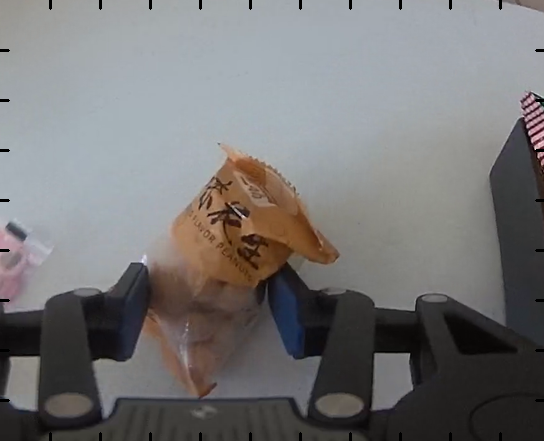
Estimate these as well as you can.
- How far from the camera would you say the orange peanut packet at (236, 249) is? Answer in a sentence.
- The camera is separated from the orange peanut packet at (236, 249) by 4.8 in.
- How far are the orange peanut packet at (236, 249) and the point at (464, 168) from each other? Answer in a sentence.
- The segment joining the orange peanut packet at (236, 249) and the point at (464, 168) has a length of 5.7 in.
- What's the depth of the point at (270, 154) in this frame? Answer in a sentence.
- The scene depth at the point at (270, 154) is 8.6 in.
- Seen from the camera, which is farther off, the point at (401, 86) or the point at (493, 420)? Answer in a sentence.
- Comparing the point at (401, 86) with the point at (493, 420), the object at greater depth is the point at (401, 86).
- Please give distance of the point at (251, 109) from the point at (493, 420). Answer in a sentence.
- The point at (493, 420) lies at a distance from the point at (251, 109) of about 8.0 in.
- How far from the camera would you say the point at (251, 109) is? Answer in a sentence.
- The point at (251, 109) lies at roughly 9.2 in from the camera.
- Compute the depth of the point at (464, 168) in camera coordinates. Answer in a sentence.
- Along the camera's viewing axis, the point at (464, 168) is 8.5 in out.
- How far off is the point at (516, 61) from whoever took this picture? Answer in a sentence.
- Looking through the camera, the point at (516, 61) is about 10.0 in away.
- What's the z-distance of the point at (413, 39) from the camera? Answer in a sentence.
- Measured from the camera, the point at (413, 39) is 10.3 in away.
